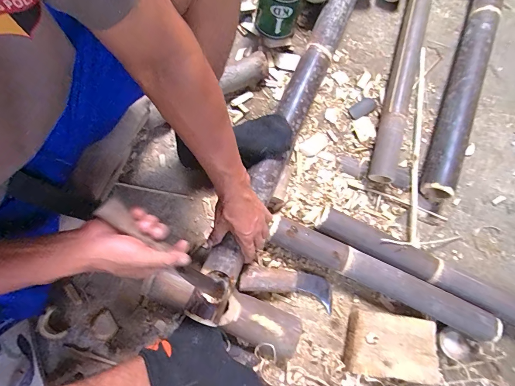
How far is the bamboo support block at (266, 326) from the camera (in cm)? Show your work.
Opposite edges: (222, 326), (291, 358)
Actual size parallel to the image plane ≈ 14.7 cm
Size in the image = √((291 − 222)² + (358 − 326)²) = 76 px
Focal length ≈ 310 px
Depth = focal length × actual size / size in the image = 310 × 14.7 / 76 = 60.0 cm
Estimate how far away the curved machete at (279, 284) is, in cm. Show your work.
Opposite edges: (241, 273), (332, 297)
Actual size parallel to the image plane ≈ 18.9 cm
Size in the image = √((332 − 241)² + (297 − 273)²) = 94 px
Depth = focal length × actual size / size in the image = 310 × 18.9 / 94 = 62.3 cm
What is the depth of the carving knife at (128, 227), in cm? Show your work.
Opposite edges: (101, 204), (224, 293)
Actual size parallel to the image plane ≈ 21.6 cm
Size in the image = √((224 − 101)² + (293 − 204)²) = 152 px
Depth = focal length × actual size / size in the image = 310 × 21.6 / 152 = 44.1 cm
